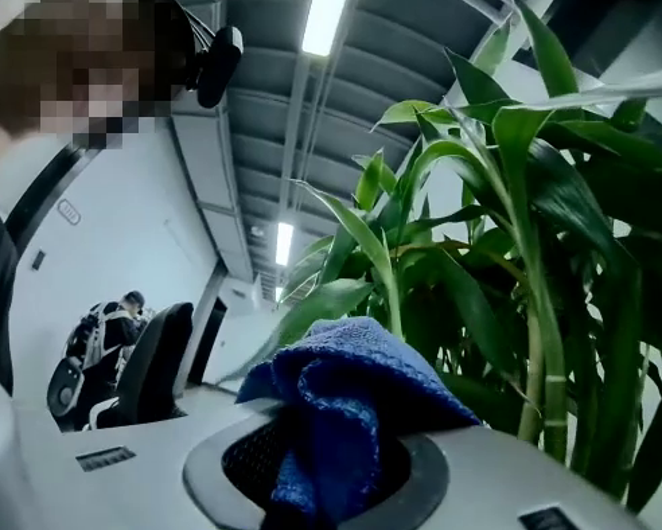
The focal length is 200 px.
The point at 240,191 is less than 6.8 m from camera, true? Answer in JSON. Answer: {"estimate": true}
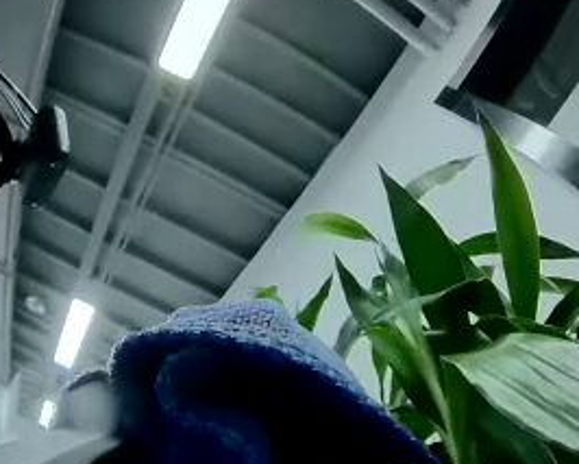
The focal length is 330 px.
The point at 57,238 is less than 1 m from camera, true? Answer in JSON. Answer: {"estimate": false}
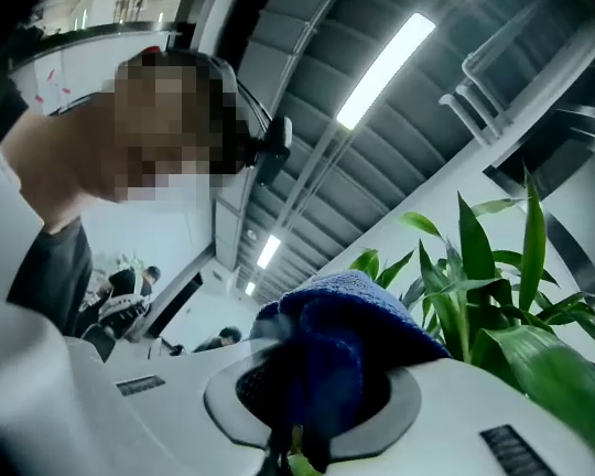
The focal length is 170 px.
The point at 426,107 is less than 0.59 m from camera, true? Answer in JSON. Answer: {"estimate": false}
